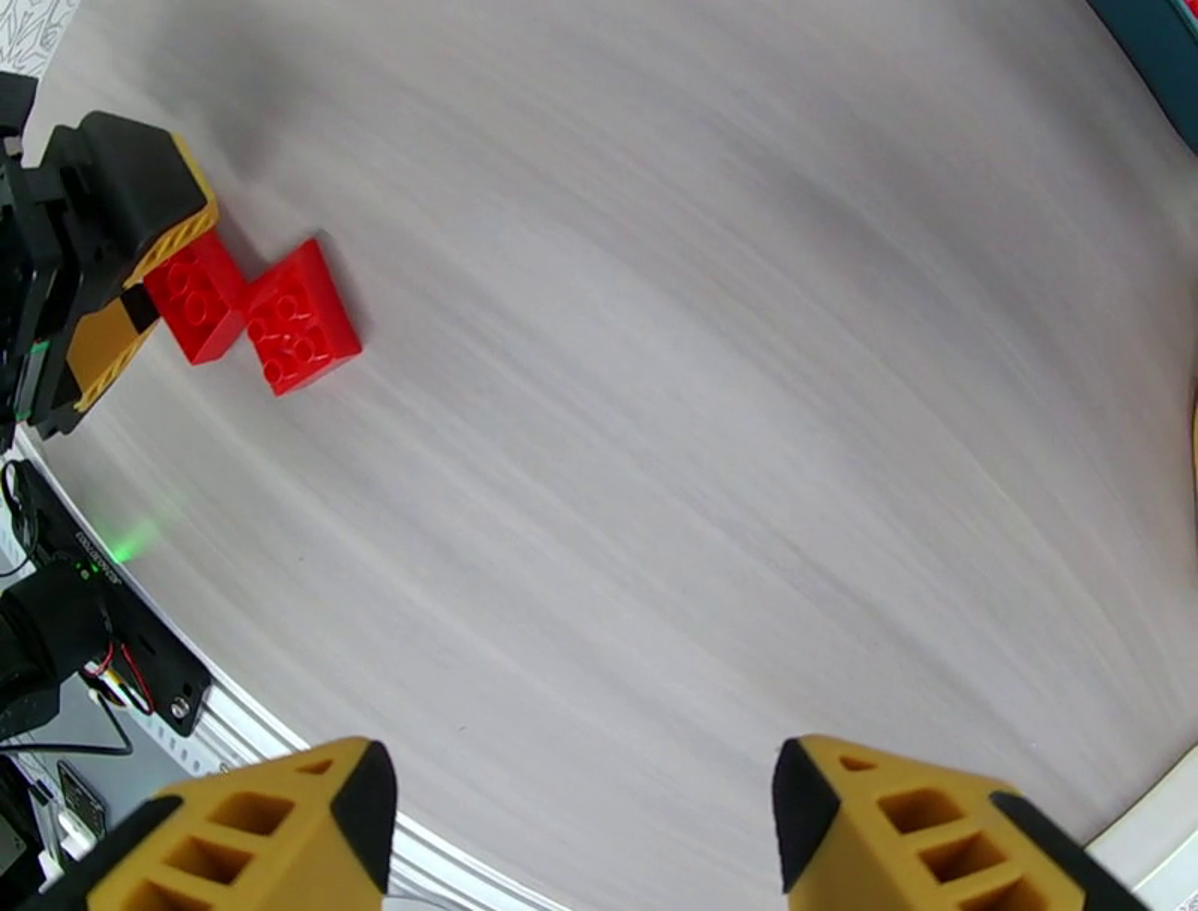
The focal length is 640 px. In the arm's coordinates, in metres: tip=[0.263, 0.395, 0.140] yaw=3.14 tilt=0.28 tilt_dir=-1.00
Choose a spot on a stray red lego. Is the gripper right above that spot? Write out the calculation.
Stray red lego: pixel (301, 330)
Where the gripper would land: (661, 515)
Offset right in the image ≈ -0.119 m
Offset up in the image ≈ 0.067 m
Image right, in the arm's axes = (cos(yaw), sin(yaw)) = (cos(3.14), sin(3.14)) = (-1.000, 0.002)
Image up, in the arm's axes = (-sin(yaw), cos(yaw)) = (-0.002, -1.000)
Move = offset right × image right + offset up × image up = -0.119 × (-1.000, 0.002) + 0.067 × (-0.002, -1.000) = (0.119, -0.067) m
Target = tip + move = (0.263, 0.395) + (0.119, -0.067) = (0.382, 0.328) m
Distance to move = √(0.119² + (-0.067)²) = 0.137 m
Lined up (within 0.02 m)? 0.137 ≥ 0.02, so no
